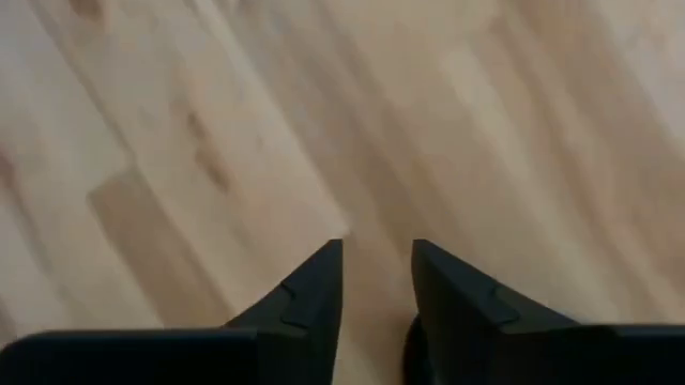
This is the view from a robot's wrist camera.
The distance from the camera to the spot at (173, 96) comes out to 21.2cm.
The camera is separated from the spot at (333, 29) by 20.7cm.
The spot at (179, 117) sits 21.4cm from the camera.
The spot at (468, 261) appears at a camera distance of 20.4cm.
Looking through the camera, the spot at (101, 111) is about 21.0cm away.
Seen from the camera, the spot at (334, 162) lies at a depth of 21.0cm.
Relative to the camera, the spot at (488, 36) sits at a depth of 19.8cm.
